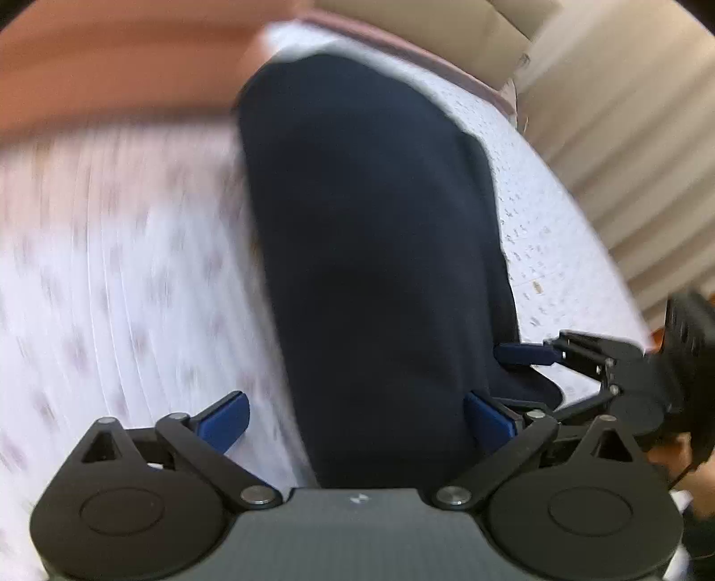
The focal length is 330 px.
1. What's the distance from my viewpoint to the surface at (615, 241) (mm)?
It's roughly 1091mm from the lens.
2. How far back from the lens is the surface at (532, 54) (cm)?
I'd say 109.9cm.
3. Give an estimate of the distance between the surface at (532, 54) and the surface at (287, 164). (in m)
I'd say 1.795m.
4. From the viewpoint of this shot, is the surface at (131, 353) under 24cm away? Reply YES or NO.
YES
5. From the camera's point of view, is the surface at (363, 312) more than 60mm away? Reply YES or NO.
YES
